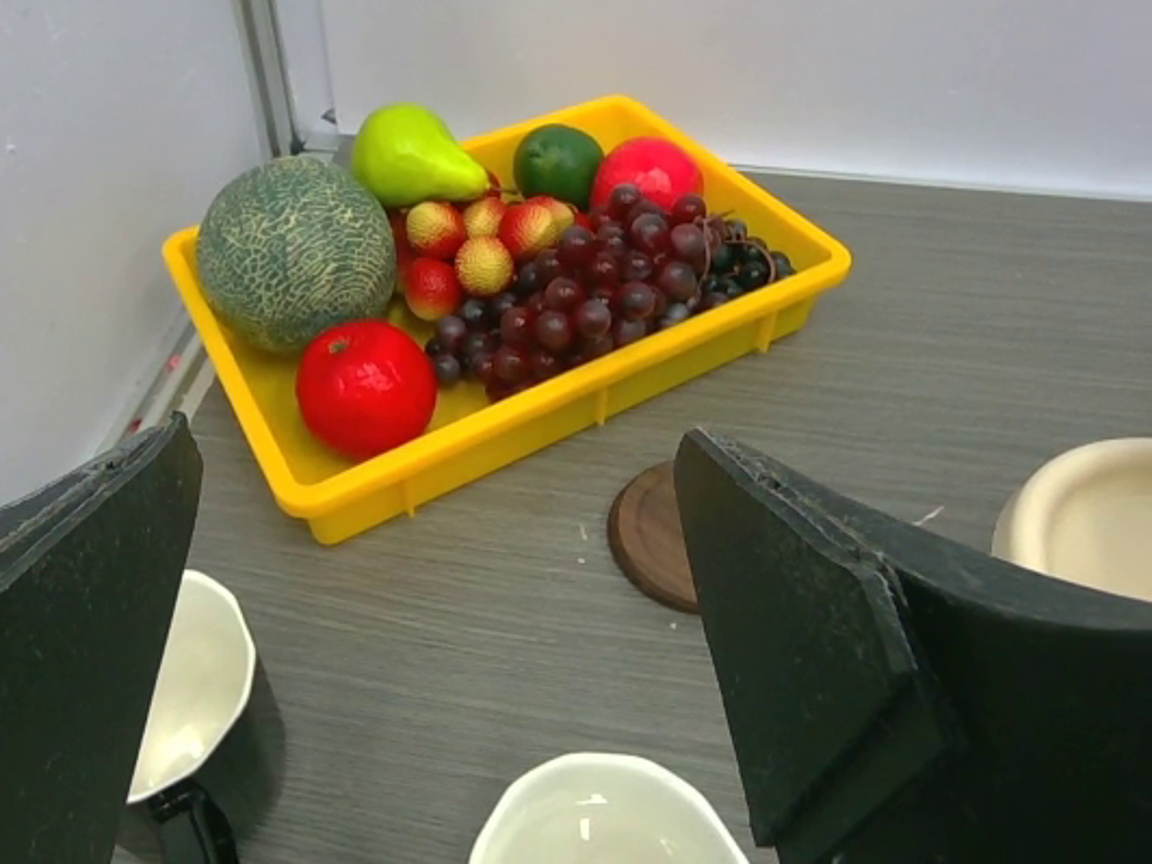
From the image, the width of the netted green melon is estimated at 112 mm.
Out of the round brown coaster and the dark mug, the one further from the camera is the round brown coaster.
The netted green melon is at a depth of 468 mm.
